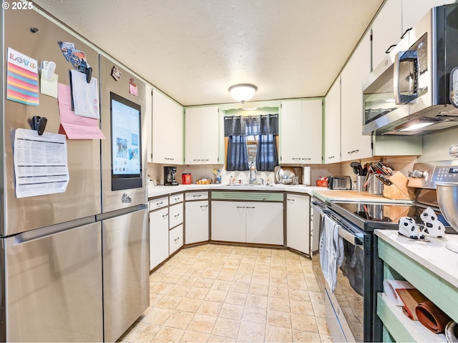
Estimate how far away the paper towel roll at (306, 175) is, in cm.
330.3
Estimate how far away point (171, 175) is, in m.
3.246
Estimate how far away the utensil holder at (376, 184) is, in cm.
193.5
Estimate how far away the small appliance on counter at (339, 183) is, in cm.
265.0
